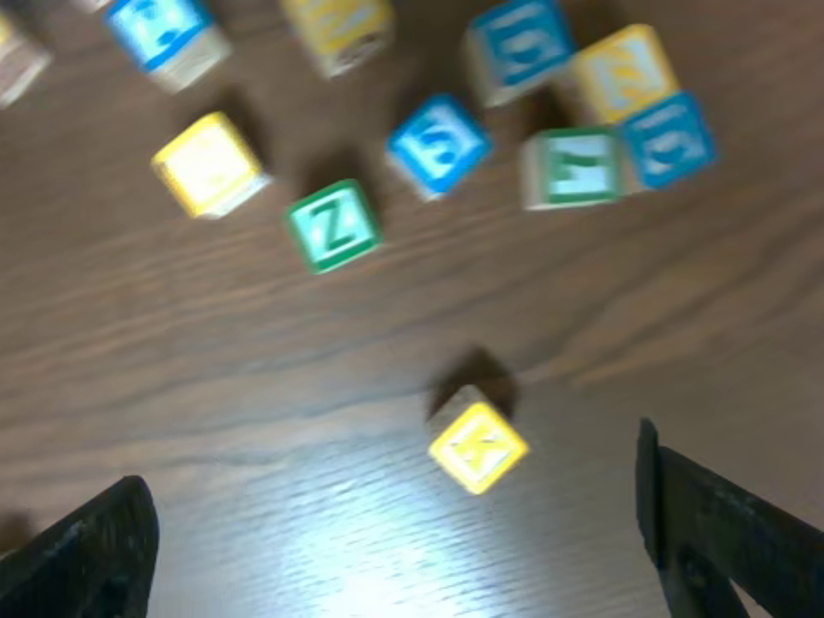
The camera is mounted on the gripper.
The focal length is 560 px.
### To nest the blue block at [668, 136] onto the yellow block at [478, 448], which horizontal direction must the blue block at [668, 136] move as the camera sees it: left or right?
left

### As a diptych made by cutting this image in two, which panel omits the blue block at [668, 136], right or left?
left

